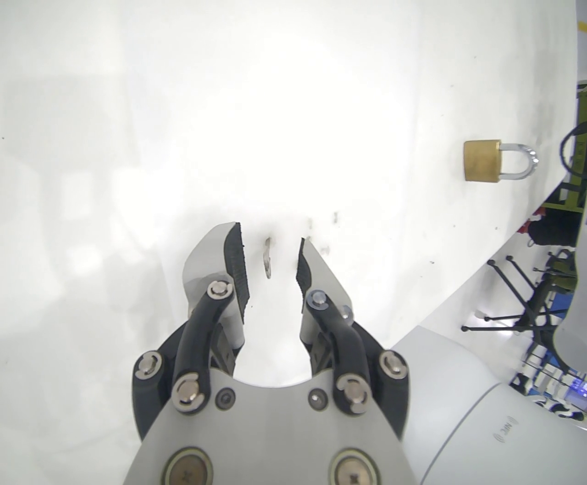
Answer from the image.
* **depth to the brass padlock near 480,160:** 21.8 cm
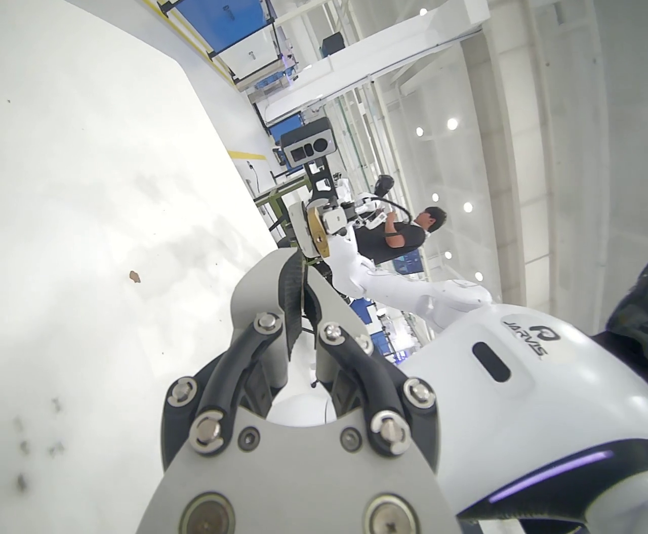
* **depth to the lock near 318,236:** 23.5 cm
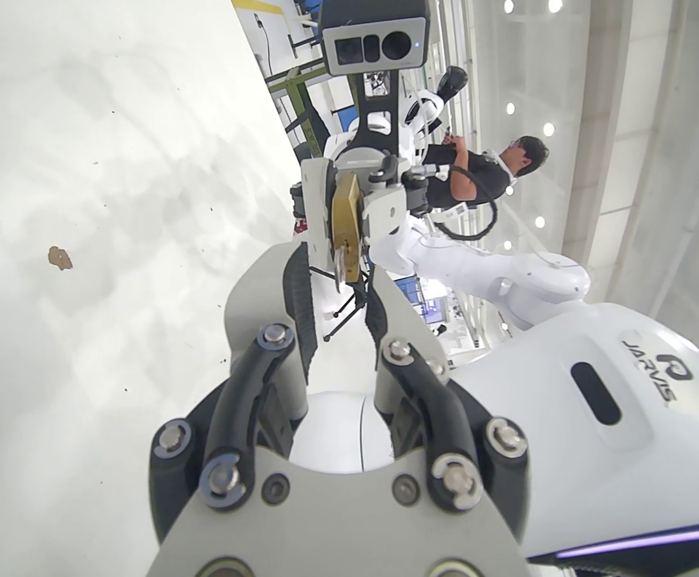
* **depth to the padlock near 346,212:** 13.6 cm
